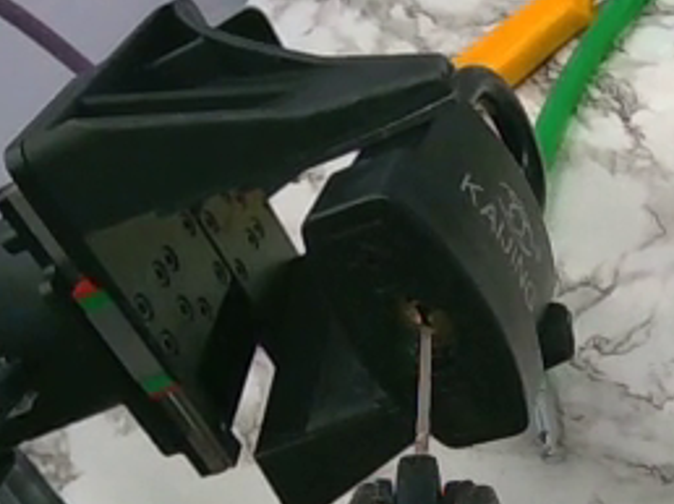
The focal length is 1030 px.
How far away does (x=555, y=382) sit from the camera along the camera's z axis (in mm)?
375

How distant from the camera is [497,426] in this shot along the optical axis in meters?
0.191

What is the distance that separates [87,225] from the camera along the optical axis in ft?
0.698

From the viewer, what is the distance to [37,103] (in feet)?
2.306

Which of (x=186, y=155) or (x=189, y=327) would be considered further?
(x=189, y=327)

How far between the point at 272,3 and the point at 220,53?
443mm

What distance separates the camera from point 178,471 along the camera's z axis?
524mm

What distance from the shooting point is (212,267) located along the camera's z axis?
26.3cm

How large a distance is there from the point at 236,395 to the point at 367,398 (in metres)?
0.045

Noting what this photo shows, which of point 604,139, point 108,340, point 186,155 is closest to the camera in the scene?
point 186,155

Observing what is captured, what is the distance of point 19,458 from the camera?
2.142 ft

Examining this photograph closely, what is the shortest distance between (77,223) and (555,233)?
241 mm

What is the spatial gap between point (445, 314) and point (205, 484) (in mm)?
348

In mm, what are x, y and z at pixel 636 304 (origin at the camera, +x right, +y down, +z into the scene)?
(109, 19, 365)

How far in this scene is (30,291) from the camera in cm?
25.5

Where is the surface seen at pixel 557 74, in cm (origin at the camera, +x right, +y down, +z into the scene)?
(9.4, -7.5, 43.8)

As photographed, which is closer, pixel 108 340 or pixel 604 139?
pixel 108 340

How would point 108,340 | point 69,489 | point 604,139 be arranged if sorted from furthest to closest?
point 69,489 > point 604,139 > point 108,340

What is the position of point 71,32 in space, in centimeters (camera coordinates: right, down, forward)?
(-16.7, -13.8, 70.5)

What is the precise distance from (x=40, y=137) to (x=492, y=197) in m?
0.087

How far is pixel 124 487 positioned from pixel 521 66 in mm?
300

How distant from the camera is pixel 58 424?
27.3cm
